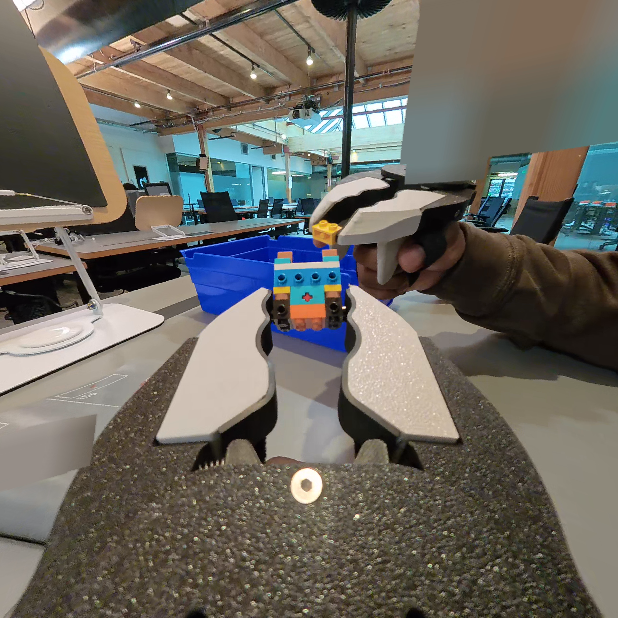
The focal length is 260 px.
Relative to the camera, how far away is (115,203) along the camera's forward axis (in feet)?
1.386

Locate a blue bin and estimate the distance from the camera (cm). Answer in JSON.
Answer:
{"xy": [234, 271], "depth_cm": 35.4}

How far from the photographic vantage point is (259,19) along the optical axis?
3.766 meters

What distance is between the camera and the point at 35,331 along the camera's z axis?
35.1cm

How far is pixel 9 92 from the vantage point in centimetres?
32.6

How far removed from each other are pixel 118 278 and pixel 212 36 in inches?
181.30

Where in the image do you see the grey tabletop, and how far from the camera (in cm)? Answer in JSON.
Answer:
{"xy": [501, 401], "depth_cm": 24.2}

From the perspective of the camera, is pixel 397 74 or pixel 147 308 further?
pixel 397 74

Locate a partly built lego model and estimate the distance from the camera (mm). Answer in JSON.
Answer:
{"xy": [307, 294], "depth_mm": 122}

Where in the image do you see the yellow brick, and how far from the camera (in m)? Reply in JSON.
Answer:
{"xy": [326, 231], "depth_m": 0.151}

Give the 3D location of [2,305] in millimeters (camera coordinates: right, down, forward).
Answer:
(-1405, -15, 1188)

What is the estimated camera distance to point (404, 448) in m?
0.062

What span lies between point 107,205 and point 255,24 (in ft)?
17.714

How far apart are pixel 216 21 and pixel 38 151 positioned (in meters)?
4.511

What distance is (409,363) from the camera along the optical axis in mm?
82

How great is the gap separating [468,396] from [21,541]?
224 millimetres

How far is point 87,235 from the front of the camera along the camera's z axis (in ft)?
6.493

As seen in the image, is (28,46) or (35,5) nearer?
(28,46)

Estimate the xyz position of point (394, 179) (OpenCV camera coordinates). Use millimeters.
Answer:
(69, -105, 210)

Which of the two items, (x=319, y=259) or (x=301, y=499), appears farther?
(x=319, y=259)

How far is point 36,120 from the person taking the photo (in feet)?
1.129
